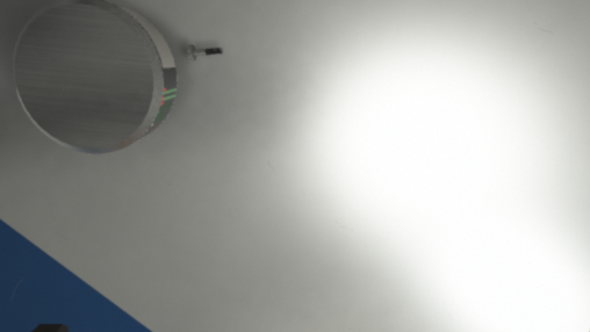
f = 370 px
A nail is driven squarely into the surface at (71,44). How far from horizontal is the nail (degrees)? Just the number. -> 90
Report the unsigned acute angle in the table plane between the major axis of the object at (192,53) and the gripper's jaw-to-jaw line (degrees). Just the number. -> 3
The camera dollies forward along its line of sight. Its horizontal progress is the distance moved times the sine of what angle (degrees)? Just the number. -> 16
